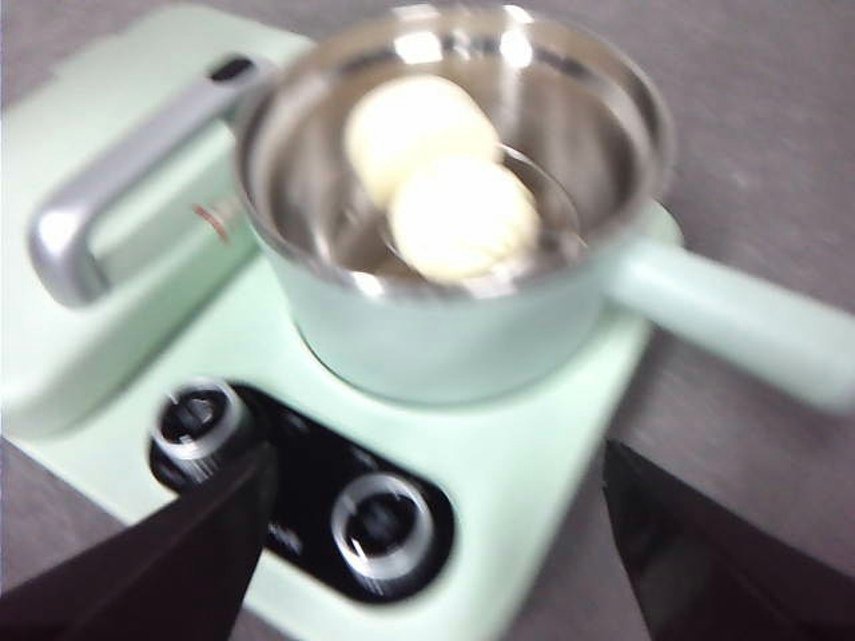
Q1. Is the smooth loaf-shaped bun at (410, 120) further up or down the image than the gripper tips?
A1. The smooth loaf-shaped bun at (410, 120) is further up in the image.

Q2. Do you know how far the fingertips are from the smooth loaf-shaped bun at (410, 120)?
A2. I estimate 16.7 cm.

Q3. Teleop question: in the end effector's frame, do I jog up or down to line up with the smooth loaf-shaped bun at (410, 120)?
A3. Shift up.

